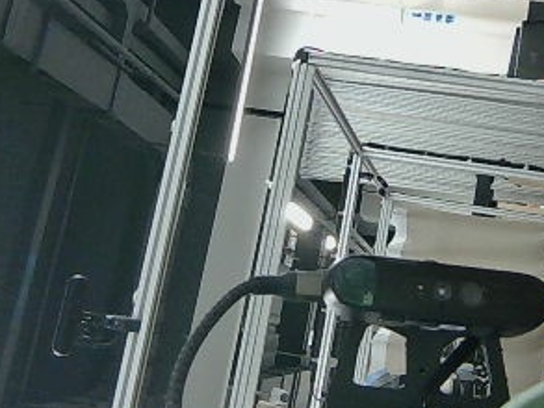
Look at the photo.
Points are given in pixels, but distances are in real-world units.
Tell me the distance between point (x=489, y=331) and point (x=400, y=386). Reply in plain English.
Looks like 0.041 metres.

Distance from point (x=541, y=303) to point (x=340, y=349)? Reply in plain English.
Close to 0.080 metres.

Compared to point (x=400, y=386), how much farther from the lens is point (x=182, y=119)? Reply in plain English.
Around 1.098 metres, I think.

